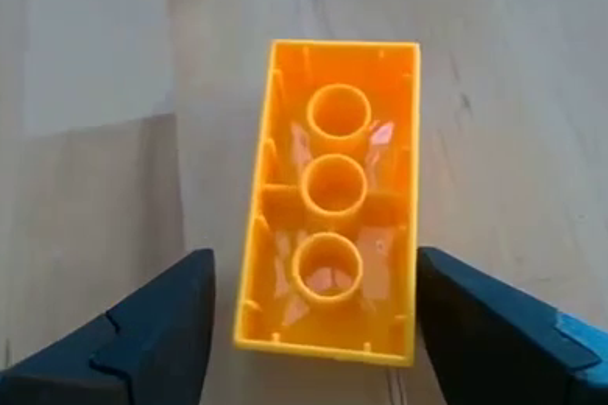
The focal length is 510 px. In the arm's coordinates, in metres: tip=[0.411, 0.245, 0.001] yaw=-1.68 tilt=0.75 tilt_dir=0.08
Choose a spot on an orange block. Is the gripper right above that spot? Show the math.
Orange block: pixel (328, 288)
Going straight down, the gripper lands at: (321, 269)
Error right in the image ≈ 0.003 m
Error up in the image ≈ -0.007 m
Image right, in the arm's axes = (cos(yaw), sin(yaw)) = (cos(-1.68), sin(-1.68)) = (-0.109, -0.994)
Image up, in the arm's axes = (-sin(yaw), cos(yaw)) = (0.994, -0.109)
Move = error right × image right + error up × image up = 0.003 × (-0.109, -0.994) + (-0.007) × (0.994, -0.109) = (-0.007, -0.002) m
New position = tip + move = (0.411, 0.245) + (-0.007, -0.002) = (0.404, 0.243) m
Length of the move = √((-0.007)² + (-0.002)²) = 0.007 m
Lined up (within 0.02 m)? 0.007 < 0.02, so yes
